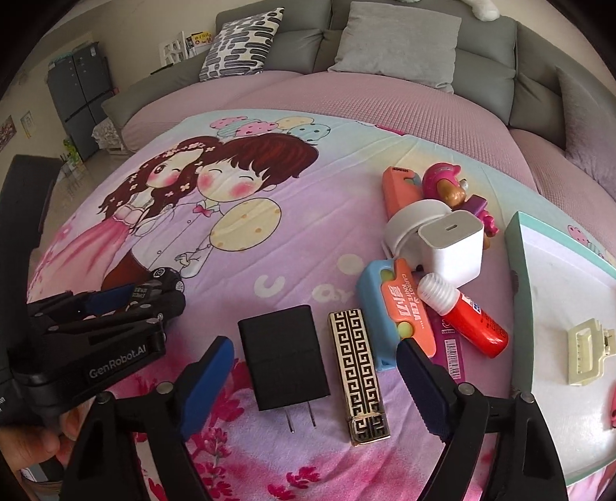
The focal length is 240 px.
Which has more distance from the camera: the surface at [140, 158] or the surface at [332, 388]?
The surface at [140, 158] is further.
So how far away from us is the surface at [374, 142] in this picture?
The camera is 0.277 metres from the surface at [374, 142].
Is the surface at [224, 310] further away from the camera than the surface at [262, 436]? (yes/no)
Yes.
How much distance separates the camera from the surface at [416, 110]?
Close to 0.382 metres.
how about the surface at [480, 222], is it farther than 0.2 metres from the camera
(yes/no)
No.
